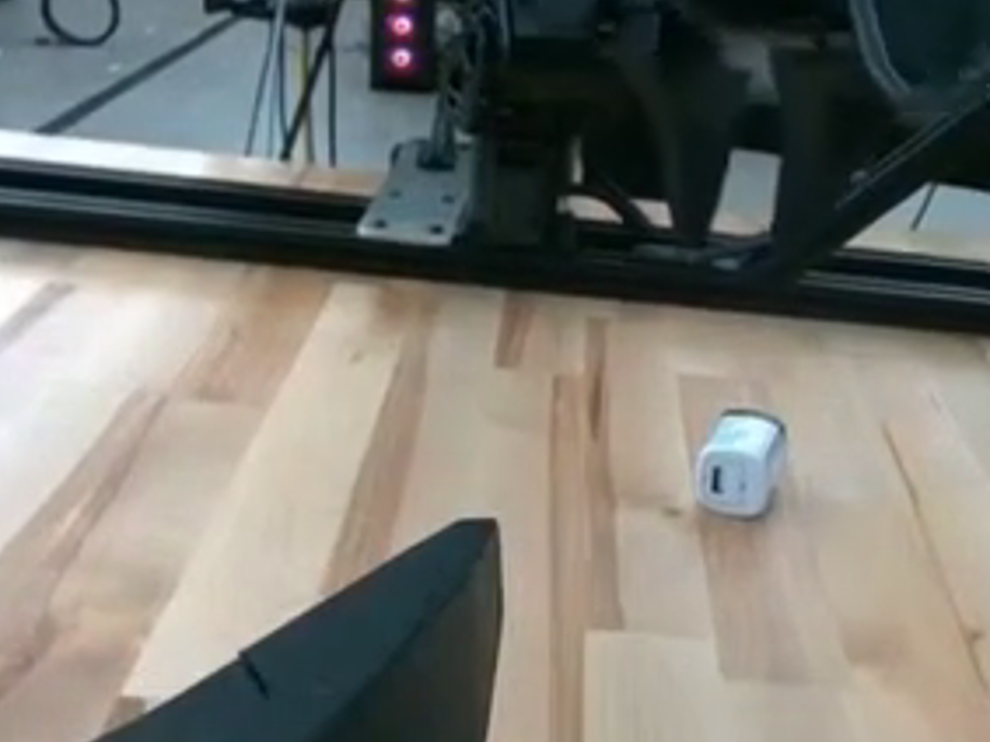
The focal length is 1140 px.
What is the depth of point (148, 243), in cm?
60.0
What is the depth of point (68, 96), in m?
3.60
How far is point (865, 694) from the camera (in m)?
0.36
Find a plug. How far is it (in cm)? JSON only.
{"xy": [736, 463], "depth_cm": 43.5}
